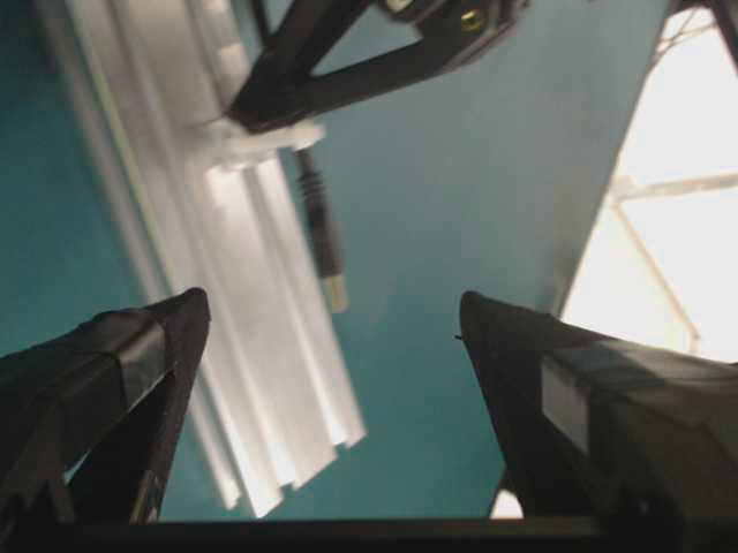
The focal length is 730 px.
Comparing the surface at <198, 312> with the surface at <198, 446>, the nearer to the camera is the surface at <198, 312>.
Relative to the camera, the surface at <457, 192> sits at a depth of 40.7 cm.
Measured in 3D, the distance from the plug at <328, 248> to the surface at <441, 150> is 16.7 cm.
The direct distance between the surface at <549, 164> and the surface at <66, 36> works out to 31.9 cm.
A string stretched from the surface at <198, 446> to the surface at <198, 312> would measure 14.0 cm.
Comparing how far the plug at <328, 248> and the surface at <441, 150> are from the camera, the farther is the surface at <441, 150>.
